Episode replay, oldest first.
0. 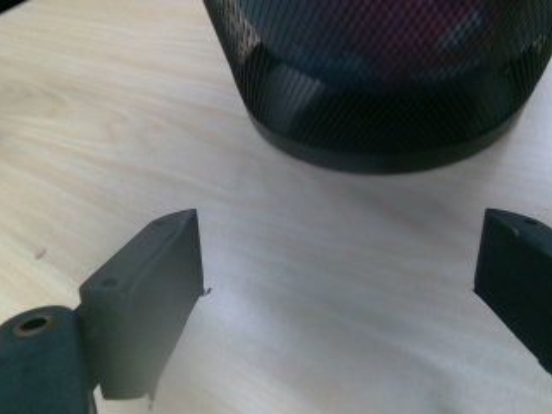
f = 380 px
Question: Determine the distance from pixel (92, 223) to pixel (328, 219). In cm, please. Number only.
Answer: 13.9

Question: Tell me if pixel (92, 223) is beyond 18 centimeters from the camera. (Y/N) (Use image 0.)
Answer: Y

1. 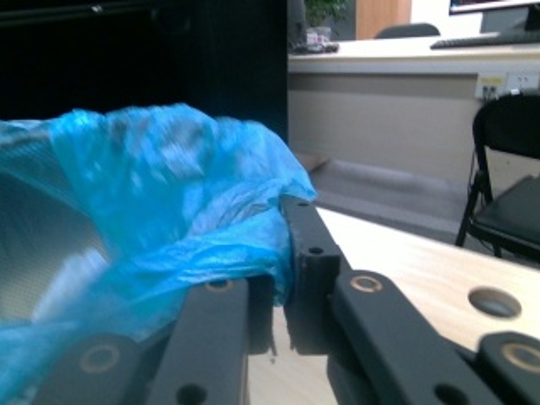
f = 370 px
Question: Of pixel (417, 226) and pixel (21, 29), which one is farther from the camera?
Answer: pixel (417, 226)

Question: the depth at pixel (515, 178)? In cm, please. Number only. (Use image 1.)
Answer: 145.5

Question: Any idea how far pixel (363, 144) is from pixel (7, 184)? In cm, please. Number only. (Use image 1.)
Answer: 186.8

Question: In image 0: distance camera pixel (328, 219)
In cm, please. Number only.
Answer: 19.0

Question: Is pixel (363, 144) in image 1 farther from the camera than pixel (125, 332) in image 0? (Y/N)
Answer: Y

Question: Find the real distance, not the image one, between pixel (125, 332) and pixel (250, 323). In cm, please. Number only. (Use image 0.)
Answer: 10.4

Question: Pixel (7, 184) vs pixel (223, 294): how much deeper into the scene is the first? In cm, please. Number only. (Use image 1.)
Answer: 3.8

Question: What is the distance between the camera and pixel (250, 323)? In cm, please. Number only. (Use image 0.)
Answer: 16.4

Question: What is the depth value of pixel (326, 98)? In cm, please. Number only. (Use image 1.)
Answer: 189.6

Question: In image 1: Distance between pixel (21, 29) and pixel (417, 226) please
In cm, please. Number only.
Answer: 181.8

